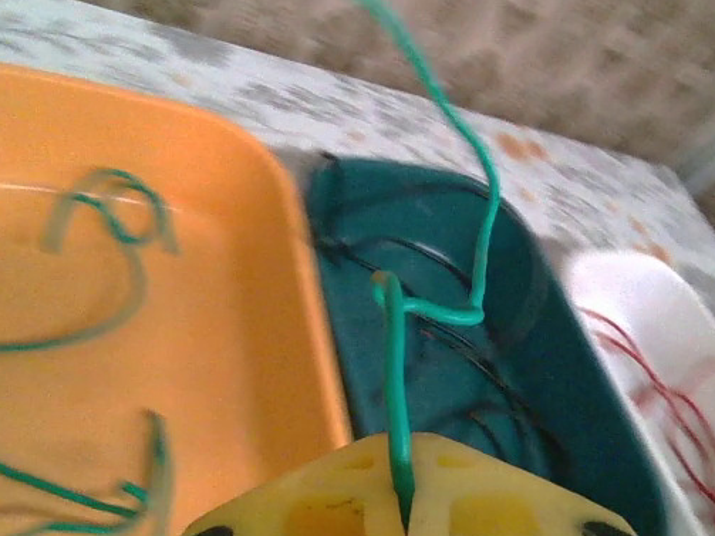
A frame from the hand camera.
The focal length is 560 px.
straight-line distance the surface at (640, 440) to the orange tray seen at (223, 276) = 23.5 centimetres
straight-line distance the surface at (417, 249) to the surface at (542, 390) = 12.3 centimetres
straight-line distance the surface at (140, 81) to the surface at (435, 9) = 24.9 centimetres
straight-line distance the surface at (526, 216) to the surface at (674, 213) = 29.6 centimetres
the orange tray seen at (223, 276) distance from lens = 29.3 centimetres
